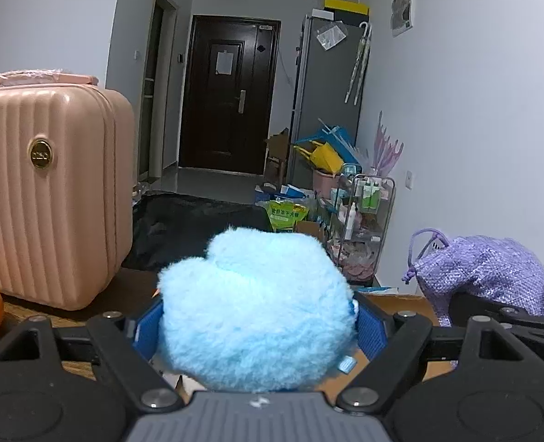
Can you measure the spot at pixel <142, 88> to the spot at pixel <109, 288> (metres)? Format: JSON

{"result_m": 3.093}

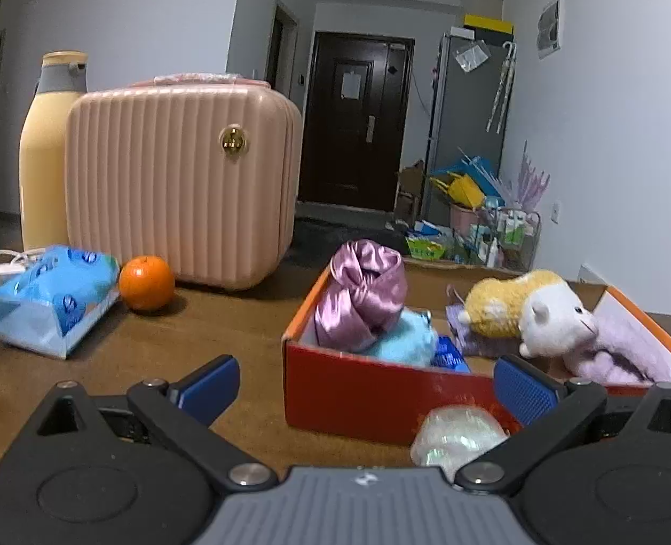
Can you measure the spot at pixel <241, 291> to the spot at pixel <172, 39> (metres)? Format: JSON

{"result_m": 2.696}

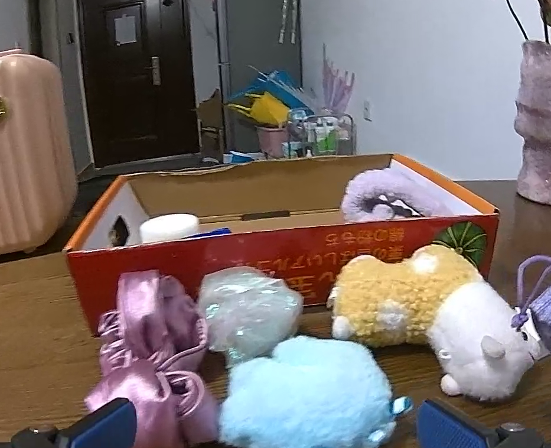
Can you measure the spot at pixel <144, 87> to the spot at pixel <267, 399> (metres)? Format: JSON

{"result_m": 4.722}

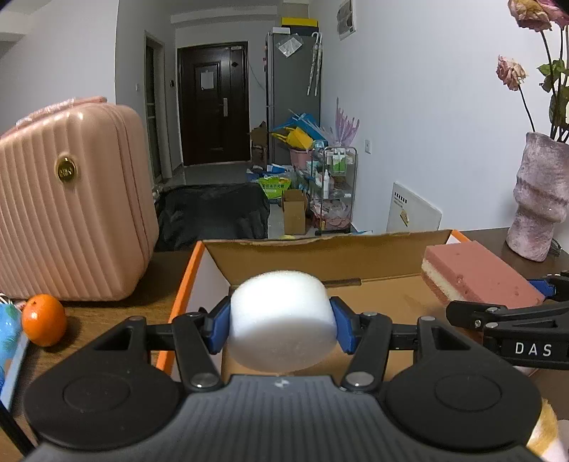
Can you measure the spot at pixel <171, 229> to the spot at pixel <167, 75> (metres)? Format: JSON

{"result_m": 3.371}

